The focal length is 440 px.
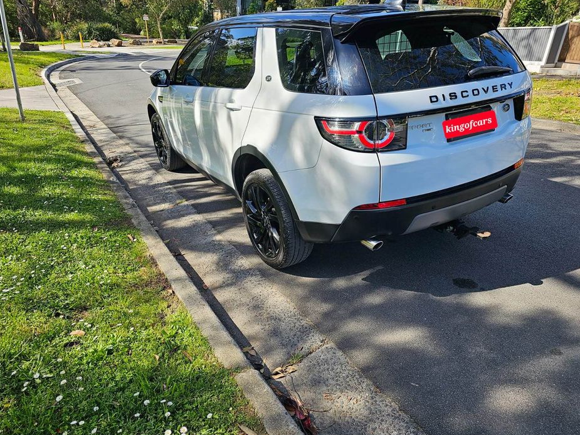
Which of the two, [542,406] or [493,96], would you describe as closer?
[542,406]

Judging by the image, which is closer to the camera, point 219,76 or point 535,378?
point 535,378

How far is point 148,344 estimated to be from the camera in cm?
271

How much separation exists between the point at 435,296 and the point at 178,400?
1.93 m

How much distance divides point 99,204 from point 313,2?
158ft

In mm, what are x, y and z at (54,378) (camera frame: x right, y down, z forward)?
(-1317, 898, 2431)

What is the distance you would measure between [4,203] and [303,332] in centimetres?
363

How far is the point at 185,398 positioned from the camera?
2.31m

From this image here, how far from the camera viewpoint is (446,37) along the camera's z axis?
2970mm

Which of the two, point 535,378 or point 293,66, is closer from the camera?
point 535,378

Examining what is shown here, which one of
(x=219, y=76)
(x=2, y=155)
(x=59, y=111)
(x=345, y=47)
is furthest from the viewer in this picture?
(x=59, y=111)

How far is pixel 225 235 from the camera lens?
433 cm

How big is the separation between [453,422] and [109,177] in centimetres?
491

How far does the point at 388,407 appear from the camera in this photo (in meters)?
2.32

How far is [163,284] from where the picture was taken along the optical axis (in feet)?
11.1

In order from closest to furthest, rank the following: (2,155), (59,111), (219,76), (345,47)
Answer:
1. (345,47)
2. (219,76)
3. (2,155)
4. (59,111)

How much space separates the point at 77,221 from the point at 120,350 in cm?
208

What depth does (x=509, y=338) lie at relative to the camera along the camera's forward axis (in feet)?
9.06

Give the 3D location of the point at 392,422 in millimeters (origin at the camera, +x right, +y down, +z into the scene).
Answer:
(526, 1051, 2227)

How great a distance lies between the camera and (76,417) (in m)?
2.19

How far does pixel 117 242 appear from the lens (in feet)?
12.9

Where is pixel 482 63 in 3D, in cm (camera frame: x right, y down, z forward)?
(136, -109, 307)

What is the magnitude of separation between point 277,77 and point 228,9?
47.3m
